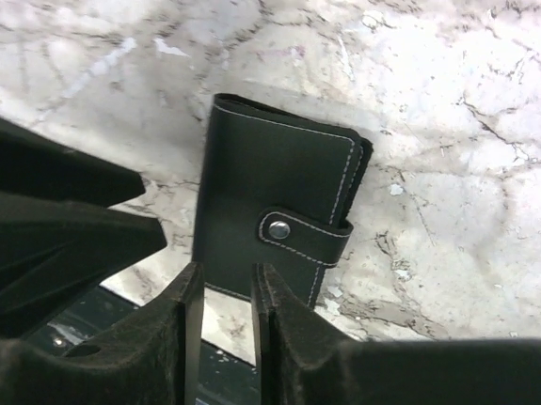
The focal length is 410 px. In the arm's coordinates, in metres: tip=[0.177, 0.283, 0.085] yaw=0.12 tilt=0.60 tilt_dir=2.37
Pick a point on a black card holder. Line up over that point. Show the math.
Black card holder: pixel (284, 163)
Going straight down, the gripper lands at: (274, 217)
Error right in the image ≈ 0.003 m
Error up in the image ≈ 0.026 m
Image right, in the arm's axes = (cos(yaw), sin(yaw)) = (cos(0.12), sin(0.12)) = (0.993, 0.120)
Image up, in the arm's axes = (-sin(yaw), cos(yaw)) = (-0.120, 0.993)
Move = error right · image right + error up · image up = 0.003 · (0.993, 0.120) + 0.026 · (-0.120, 0.993) = (0.000, 0.026) m
Goal = tip + move = (0.177, 0.283) + (0.000, 0.026) = (0.177, 0.309) m
Length of the move = √(0.000² + 0.026²) = 0.026 m
Already lined up (within 0.02 m)? 0.026 ≥ 0.02, so no
